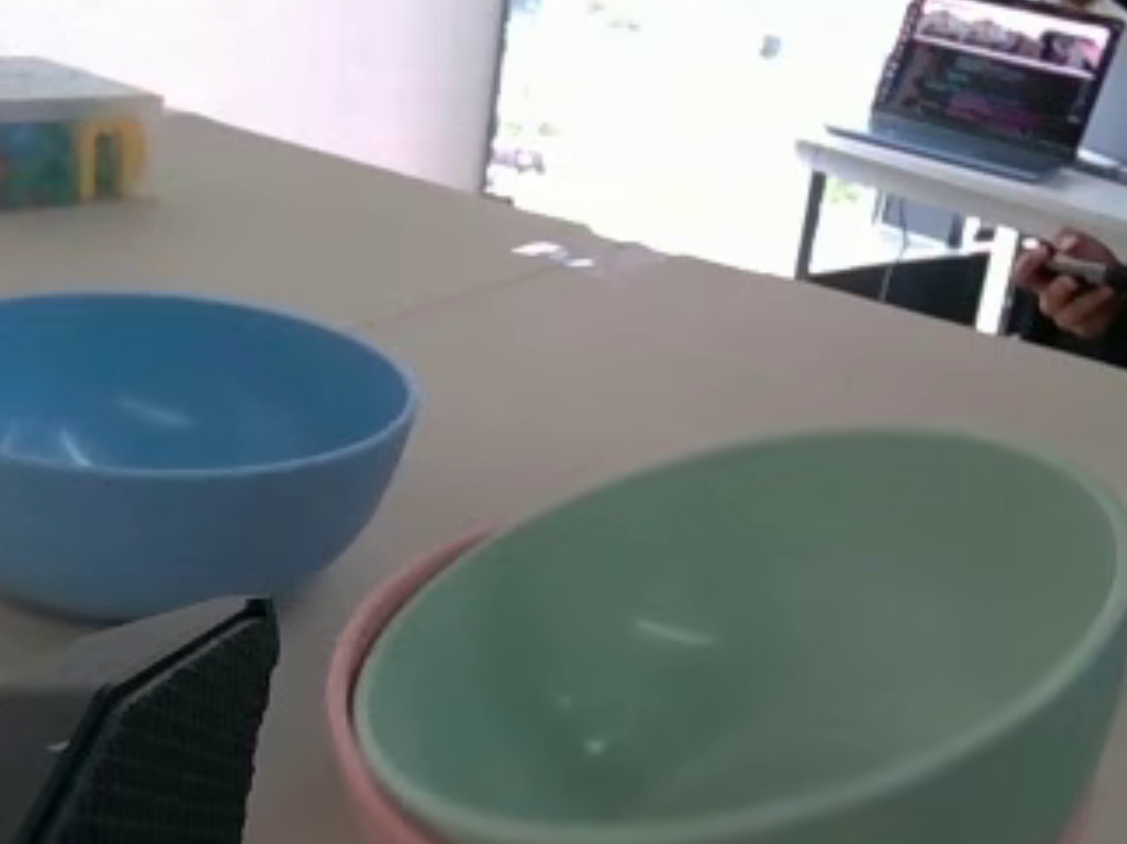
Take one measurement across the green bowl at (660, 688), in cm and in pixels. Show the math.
True size: about 12.2 cm
Opposite edges: (358, 688), (1118, 688)
Size in pixels = 1118 - 358 = 760 px
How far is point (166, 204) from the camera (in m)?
0.726
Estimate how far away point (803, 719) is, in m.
0.280
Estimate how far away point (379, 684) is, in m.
0.236
